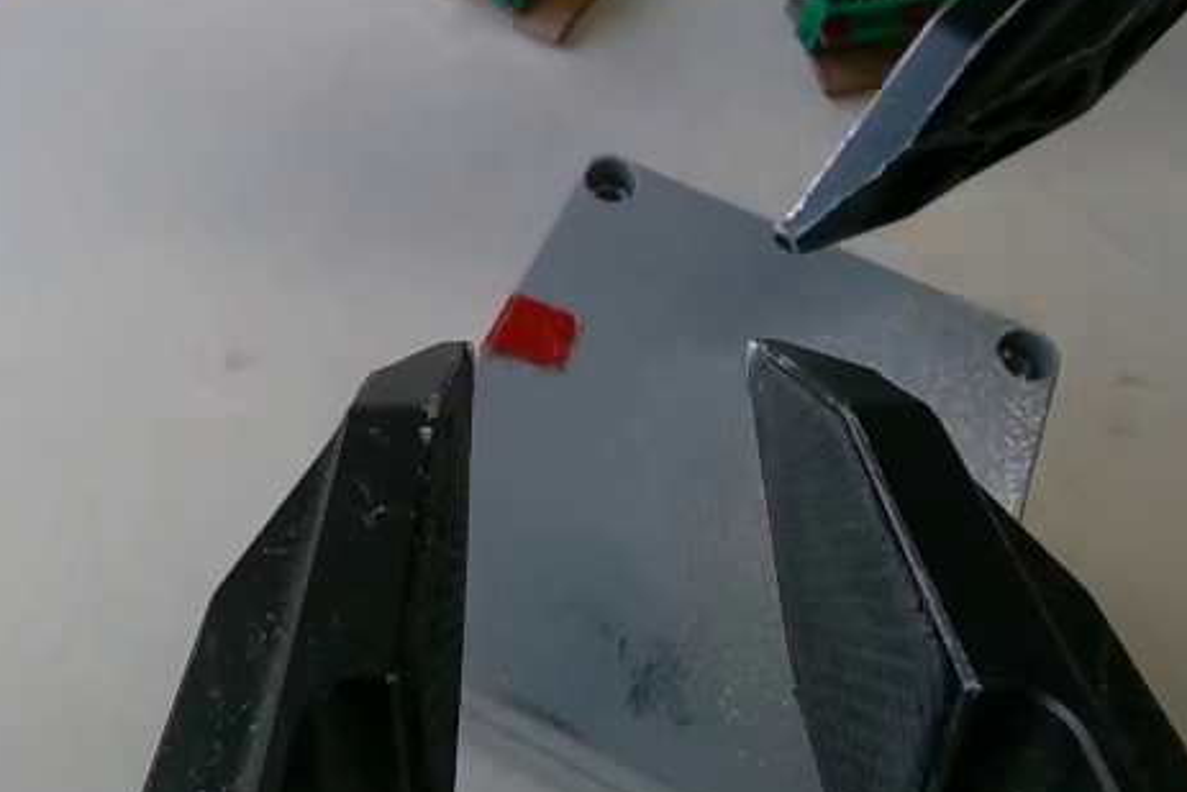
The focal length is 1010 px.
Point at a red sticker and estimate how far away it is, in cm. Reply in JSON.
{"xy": [531, 334], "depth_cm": 13.8}
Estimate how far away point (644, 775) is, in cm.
11.1
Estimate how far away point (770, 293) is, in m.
0.142
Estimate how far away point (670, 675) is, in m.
0.117
